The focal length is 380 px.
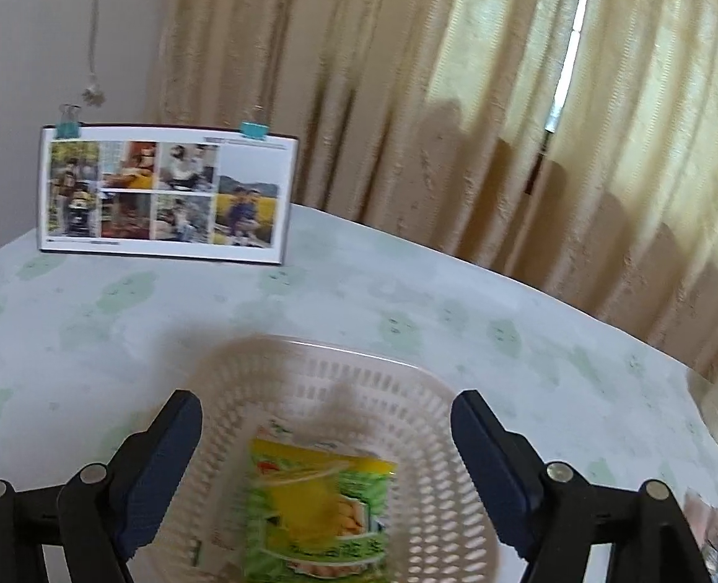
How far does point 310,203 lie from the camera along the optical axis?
954mm

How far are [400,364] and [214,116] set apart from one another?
0.983m

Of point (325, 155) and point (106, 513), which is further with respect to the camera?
point (325, 155)

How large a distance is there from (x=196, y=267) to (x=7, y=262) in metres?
0.231

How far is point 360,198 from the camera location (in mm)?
891

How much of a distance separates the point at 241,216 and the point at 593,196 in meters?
0.730

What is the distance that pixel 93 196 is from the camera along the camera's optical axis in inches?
12.72

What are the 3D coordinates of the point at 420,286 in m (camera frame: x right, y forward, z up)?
(0.074, 0.457, 0.006)

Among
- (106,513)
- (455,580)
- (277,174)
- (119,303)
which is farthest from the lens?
(277,174)

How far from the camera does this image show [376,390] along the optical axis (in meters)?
0.234

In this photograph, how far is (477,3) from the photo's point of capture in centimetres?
66.3

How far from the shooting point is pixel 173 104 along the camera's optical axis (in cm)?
92.6

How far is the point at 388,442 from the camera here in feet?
0.776

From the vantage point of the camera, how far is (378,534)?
0.177 metres

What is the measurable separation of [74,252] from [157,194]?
0.119m

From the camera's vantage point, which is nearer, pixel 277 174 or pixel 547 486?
pixel 547 486

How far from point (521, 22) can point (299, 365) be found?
0.816m

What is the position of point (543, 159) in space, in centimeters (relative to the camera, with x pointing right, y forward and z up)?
(43.8, 78.2, 30.7)

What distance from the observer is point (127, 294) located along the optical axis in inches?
12.20

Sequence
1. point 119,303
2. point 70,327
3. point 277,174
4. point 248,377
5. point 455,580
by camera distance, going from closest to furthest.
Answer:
point 455,580
point 248,377
point 70,327
point 119,303
point 277,174

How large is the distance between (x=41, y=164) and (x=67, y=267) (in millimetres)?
123

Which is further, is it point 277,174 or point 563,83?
point 563,83

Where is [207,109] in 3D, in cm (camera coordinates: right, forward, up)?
(-41.7, 92.8, 51.7)
